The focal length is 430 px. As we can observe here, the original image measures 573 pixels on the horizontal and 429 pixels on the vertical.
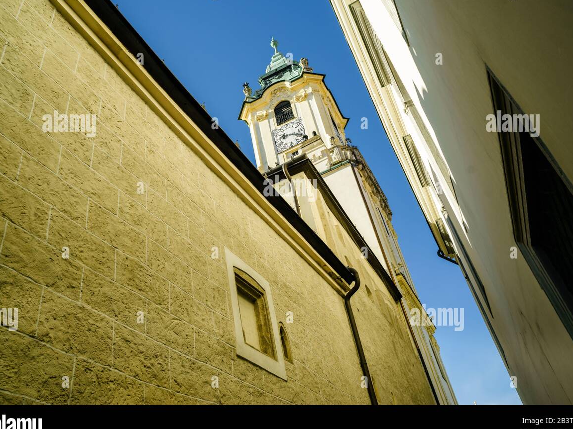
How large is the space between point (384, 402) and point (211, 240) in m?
5.51

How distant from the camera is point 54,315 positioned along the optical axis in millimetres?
2528

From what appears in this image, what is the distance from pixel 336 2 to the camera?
1082cm

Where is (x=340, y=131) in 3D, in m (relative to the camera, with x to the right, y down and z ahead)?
(4.01, -6.16, 31.99)

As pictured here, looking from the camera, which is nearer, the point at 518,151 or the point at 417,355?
the point at 518,151

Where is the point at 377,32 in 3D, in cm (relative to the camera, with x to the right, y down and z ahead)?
(191, -382, 897)

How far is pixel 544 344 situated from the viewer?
568 centimetres

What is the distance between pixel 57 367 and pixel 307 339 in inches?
162

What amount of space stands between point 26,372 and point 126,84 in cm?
322

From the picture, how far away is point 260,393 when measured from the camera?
4.28 metres

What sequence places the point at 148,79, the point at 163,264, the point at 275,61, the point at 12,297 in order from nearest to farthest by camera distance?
the point at 12,297 → the point at 163,264 → the point at 148,79 → the point at 275,61

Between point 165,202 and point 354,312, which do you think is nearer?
point 165,202

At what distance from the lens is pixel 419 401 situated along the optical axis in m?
12.4

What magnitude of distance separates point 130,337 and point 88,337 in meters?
0.36

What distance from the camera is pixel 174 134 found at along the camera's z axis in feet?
16.6

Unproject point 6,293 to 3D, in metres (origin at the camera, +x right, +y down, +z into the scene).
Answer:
(-1.50, 0.42, 2.32)

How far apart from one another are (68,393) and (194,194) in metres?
2.73

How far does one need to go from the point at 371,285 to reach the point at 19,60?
10.8 m

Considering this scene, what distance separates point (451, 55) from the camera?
399 cm

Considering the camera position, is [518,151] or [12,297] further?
[518,151]

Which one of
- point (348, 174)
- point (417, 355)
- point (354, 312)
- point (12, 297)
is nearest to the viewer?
point (12, 297)

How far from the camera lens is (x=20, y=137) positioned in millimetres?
2876

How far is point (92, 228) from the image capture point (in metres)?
3.11
